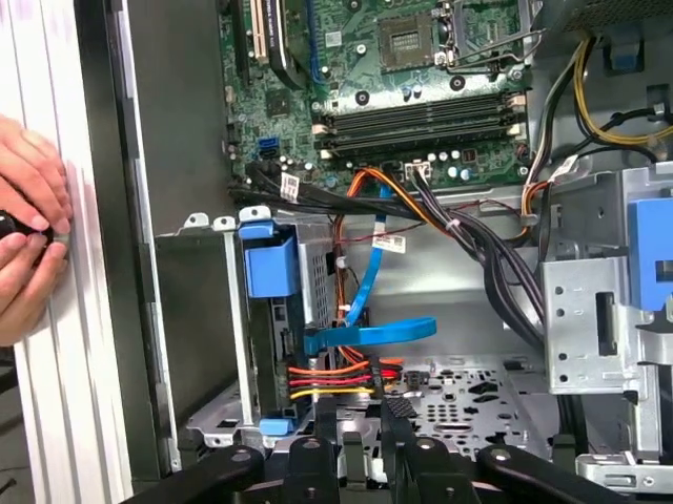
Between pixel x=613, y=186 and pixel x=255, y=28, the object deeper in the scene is pixel x=255, y=28.
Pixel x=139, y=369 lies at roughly 0.221 metres from the camera.
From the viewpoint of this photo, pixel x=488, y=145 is 0.322 metres away.
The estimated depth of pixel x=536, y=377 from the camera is 0.315 metres.
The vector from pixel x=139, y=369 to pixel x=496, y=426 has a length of 0.206 metres.
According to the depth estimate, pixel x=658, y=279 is 0.169 metres from the camera.
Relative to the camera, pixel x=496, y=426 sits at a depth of 0.246 metres.
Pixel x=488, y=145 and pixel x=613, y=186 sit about 0.146 metres from each other.
